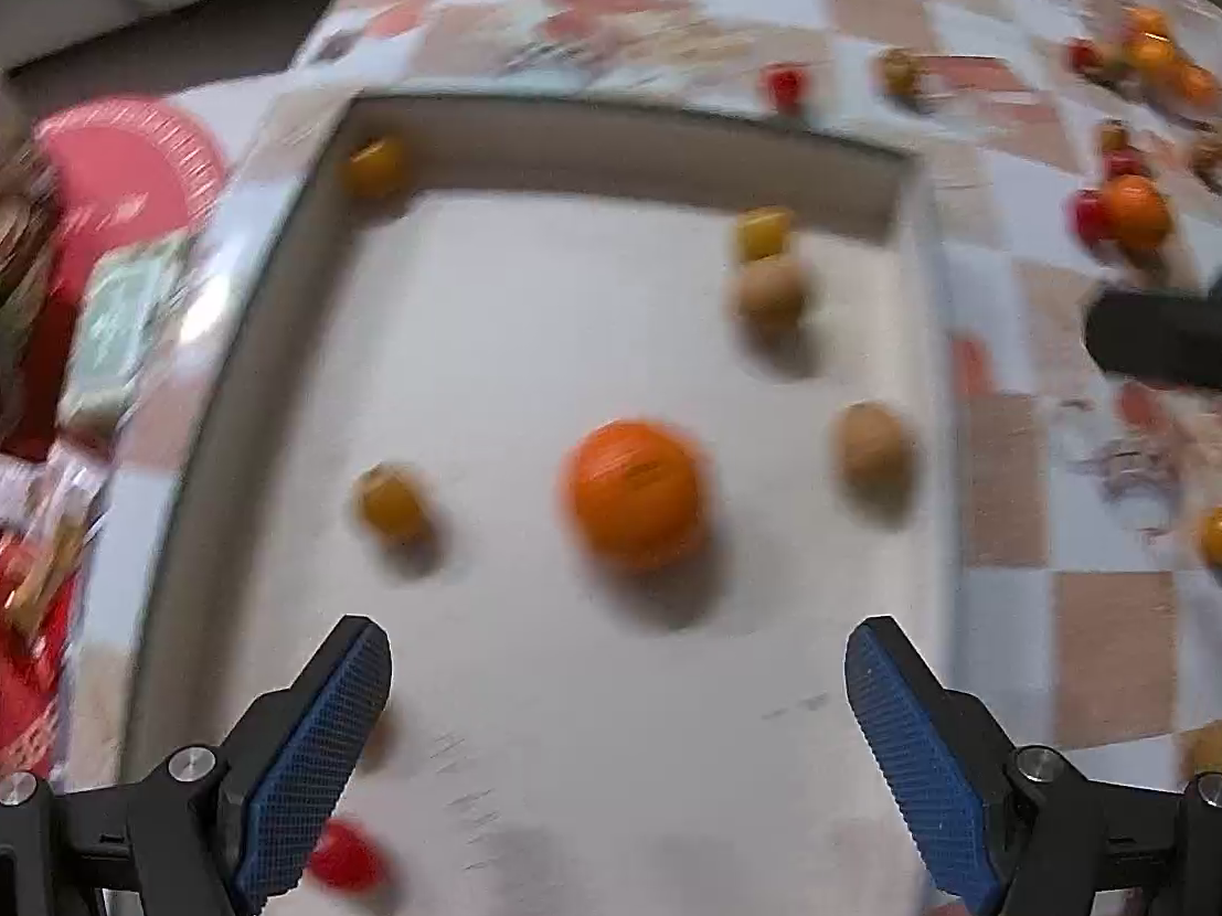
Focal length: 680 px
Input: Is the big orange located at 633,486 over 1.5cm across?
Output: yes
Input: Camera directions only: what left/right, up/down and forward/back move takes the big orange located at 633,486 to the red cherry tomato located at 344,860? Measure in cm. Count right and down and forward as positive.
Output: (-7.3, 9.5, -2.4)
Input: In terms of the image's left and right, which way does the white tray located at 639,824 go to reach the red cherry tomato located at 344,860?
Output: left
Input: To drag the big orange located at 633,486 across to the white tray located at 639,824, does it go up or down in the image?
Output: down
